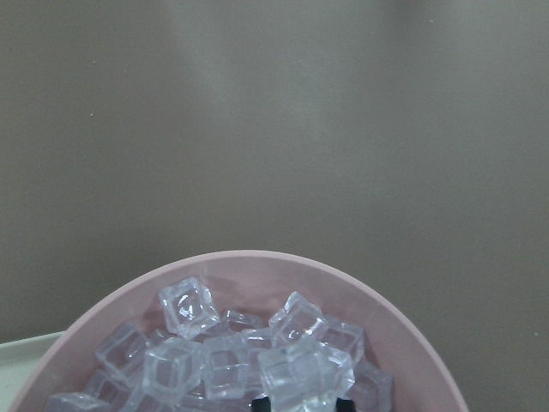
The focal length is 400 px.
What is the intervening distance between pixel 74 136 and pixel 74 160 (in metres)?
0.022

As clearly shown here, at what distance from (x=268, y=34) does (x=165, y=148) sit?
160 millimetres

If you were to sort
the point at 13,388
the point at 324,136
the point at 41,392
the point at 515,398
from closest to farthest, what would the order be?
the point at 41,392 → the point at 13,388 → the point at 515,398 → the point at 324,136

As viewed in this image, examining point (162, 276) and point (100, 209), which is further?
point (100, 209)

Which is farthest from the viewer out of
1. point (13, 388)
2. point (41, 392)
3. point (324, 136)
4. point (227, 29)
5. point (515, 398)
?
point (227, 29)

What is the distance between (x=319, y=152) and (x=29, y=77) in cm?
25.5

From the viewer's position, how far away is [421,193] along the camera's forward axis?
336 millimetres

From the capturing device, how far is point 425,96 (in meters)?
0.381

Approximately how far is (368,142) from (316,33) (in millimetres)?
132

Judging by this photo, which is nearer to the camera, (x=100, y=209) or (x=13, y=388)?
(x=13, y=388)

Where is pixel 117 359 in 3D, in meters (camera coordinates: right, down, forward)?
(-0.075, 0.072, 0.190)

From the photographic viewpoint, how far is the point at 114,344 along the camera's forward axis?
0.190m

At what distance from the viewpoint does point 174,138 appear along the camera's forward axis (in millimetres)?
330

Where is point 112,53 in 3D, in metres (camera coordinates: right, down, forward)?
(-0.146, -0.139, 0.359)

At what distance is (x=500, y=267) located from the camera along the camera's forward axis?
31.6 cm

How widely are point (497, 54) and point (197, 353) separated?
0.420 metres

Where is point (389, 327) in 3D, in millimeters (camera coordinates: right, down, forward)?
(56, 58, 194)

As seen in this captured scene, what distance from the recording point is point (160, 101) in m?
0.344

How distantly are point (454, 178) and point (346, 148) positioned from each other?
0.319ft

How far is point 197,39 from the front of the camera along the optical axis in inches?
14.88

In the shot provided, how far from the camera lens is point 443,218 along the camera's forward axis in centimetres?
32.8

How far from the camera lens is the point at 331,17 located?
411 mm

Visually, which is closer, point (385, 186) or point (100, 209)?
point (100, 209)
